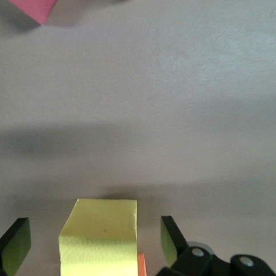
In the gripper's own coordinates, how far up or down is the yellow block at (97, 241) from its approach axis in mm?
down 12

